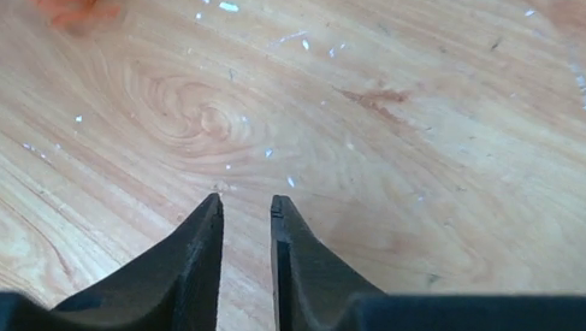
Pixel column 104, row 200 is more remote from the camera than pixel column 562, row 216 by 0.030 m.
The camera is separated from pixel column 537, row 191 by 0.176 m.
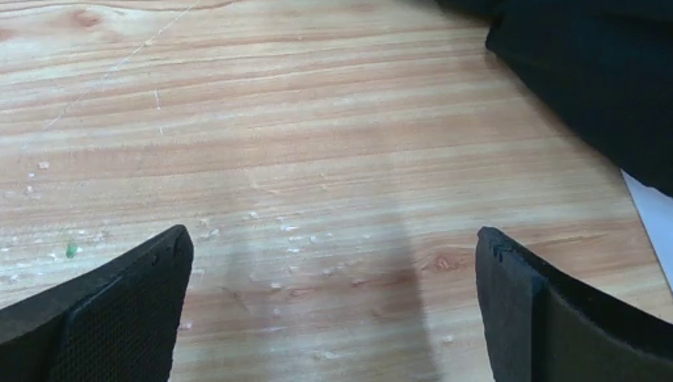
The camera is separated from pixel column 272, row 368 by 0.178 m.
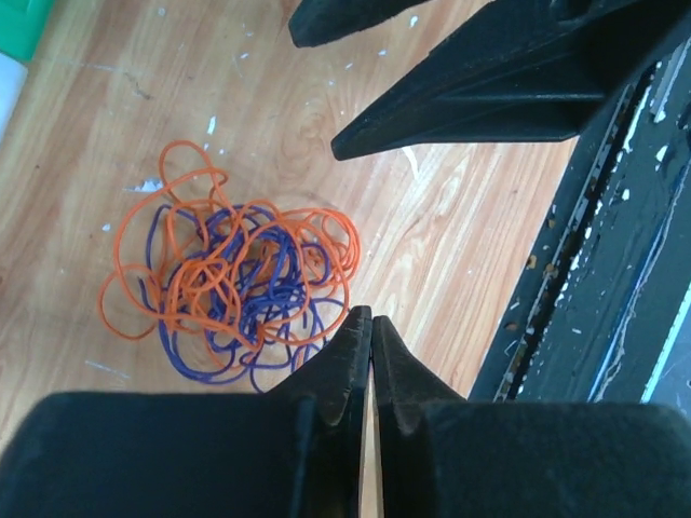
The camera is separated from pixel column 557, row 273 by 0.323 m.
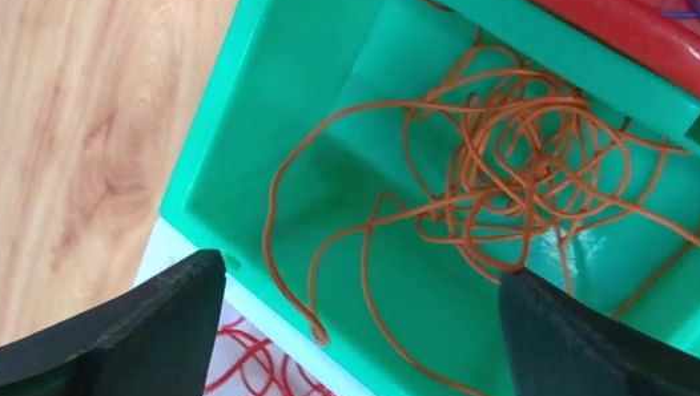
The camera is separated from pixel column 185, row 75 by 0.285 m.
